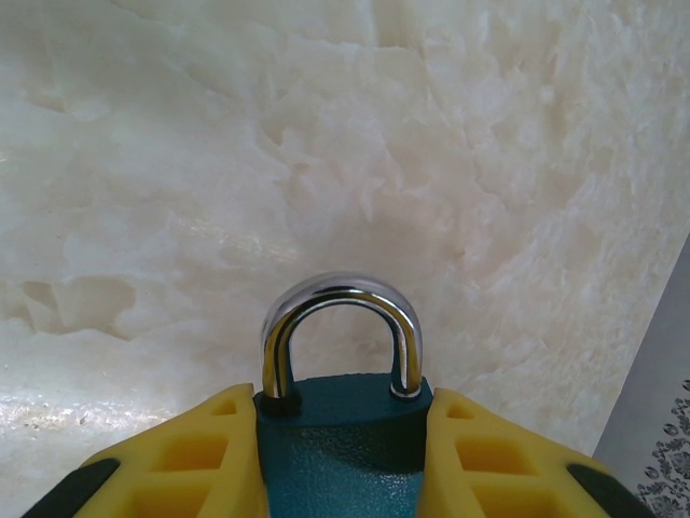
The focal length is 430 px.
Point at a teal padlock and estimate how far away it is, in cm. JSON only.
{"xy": [341, 439], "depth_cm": 7.7}
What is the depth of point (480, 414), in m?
0.080
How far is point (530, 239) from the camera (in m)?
0.330
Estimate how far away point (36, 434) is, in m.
0.174
